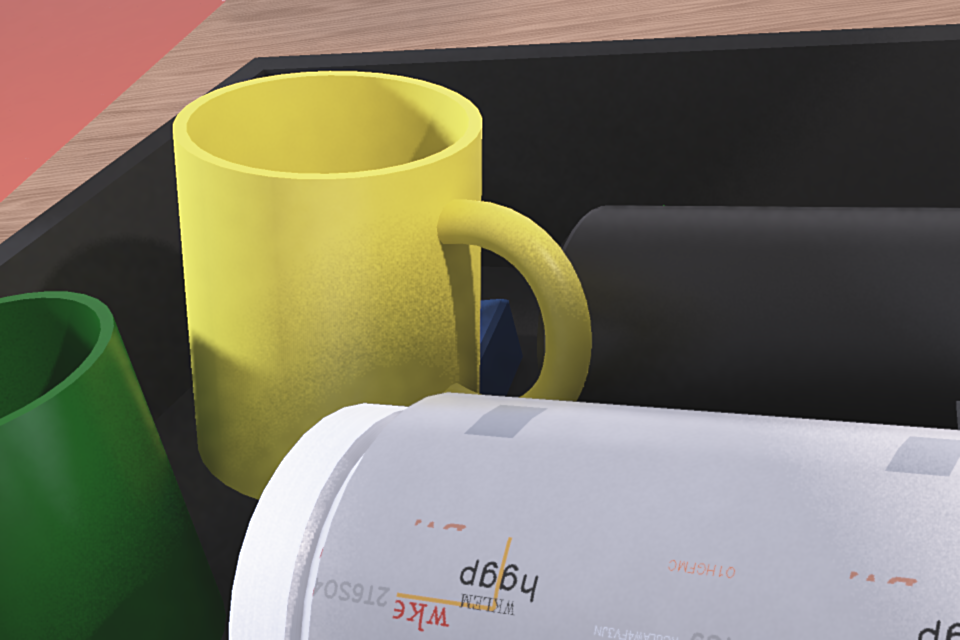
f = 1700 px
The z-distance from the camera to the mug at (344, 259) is 14 inches.
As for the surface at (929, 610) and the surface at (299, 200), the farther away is the surface at (299, 200).
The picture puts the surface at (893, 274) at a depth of 14 inches.
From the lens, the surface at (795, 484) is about 10 inches away.
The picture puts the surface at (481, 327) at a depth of 19 inches.
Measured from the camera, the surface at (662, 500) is 10 inches away.
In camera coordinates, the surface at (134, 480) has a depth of 15 inches.
